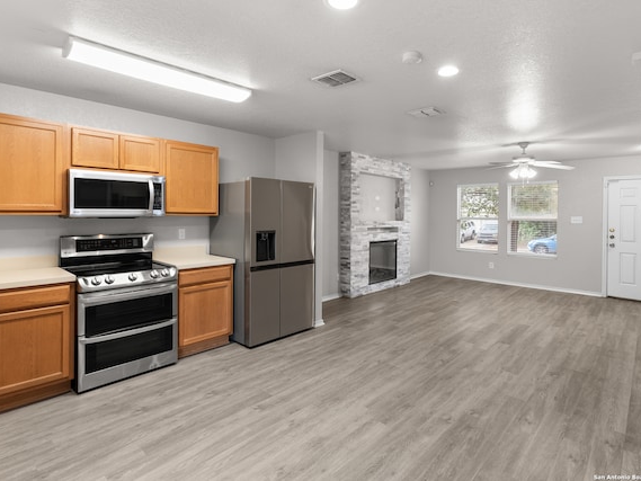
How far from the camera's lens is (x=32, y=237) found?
3.29m

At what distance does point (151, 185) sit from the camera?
139 inches

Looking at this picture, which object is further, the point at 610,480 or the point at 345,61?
the point at 345,61

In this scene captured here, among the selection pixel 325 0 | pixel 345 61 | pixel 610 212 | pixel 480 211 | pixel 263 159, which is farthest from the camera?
pixel 480 211

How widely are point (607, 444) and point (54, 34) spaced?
4.22 metres

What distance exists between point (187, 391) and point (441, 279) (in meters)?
6.22

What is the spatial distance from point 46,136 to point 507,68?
11.7 feet

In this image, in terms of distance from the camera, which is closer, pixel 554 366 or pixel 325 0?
pixel 325 0

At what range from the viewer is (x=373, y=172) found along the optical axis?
6.75m

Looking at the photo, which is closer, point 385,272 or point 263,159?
point 263,159

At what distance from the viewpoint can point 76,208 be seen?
313 cm

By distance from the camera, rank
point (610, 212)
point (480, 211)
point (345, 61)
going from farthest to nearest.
point (480, 211) → point (610, 212) → point (345, 61)

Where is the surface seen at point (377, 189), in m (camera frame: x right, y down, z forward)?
(1.11, -0.97, 7.11)

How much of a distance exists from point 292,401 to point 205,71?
8.46 ft

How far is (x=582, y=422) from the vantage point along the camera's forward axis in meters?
2.52

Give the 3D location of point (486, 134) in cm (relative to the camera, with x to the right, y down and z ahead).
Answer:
(210, -134, 466)

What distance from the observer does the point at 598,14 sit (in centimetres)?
190

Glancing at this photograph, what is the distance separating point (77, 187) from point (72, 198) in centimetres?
10

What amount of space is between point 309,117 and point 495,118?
1995 mm

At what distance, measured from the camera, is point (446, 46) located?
2315 mm

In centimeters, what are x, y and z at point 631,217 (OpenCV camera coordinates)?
(515, -37, 602)

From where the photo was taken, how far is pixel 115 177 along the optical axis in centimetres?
334

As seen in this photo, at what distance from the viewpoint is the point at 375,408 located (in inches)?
108
